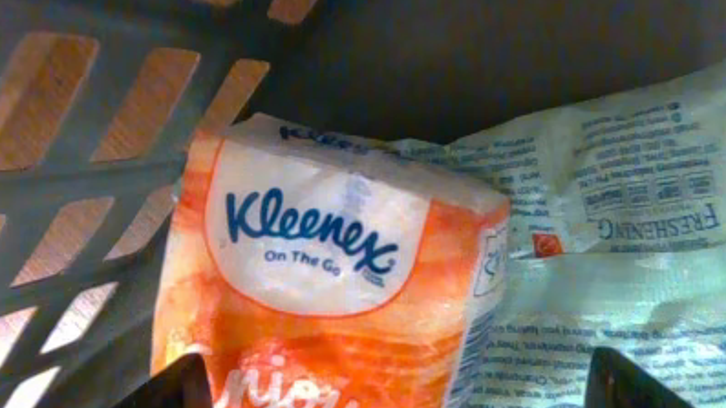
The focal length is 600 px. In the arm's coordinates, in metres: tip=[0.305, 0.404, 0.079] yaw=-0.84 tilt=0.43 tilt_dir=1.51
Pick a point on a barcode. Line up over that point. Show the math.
Barcode: pixel (480, 330)
Spot straight below the gripper: (397, 383)
Offset right in the picture ≈ 0.012 m
Offset up in the picture ≈ 0.006 m
Picture right, in the arm's axes = (cos(yaw), sin(yaw)) = (cos(-0.84), sin(-0.84)) = (0.667, -0.745)
Picture up, in the arm's axes = (-sin(yaw), cos(yaw)) = (0.745, 0.667)
Move = offset right * picture right + offset up * picture up = 0.012 * (0.667, -0.745) + 0.006 * (0.745, 0.667) = (0.012, -0.005) m
Target = tip + move = (0.305, 0.404) + (0.012, -0.005) = (0.317, 0.399) m
Distance to move = sqrt(0.012^2 + (-0.005)^2) = 0.013 m
Lined up to begin with (within 0.02 m)? 0.013 < 0.02, so yes
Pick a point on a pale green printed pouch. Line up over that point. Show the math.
Pale green printed pouch: pixel (639, 172)
Spot straight below the gripper: (397, 383)
Offset right in the picture ≈ 0.036 m
Offset up in the picture ≈ 0.032 m
Picture right, in the arm's axes = (cos(yaw), sin(yaw)) = (cos(-0.84), sin(-0.84)) = (0.667, -0.745)
Picture up, in the arm's axes = (-sin(yaw), cos(yaw)) = (0.745, 0.667)
Move = offset right * picture right + offset up * picture up = 0.036 * (0.667, -0.745) + 0.032 * (0.745, 0.667) = (0.048, -0.005) m
Target = tip + move = (0.305, 0.404) + (0.048, -0.005) = (0.353, 0.399) m
Distance to move = sqrt(0.048^2 + (-0.005)^2) = 0.048 m
Lined up to begin with (within 0.02 m)? 0.048 >= 0.02, so no
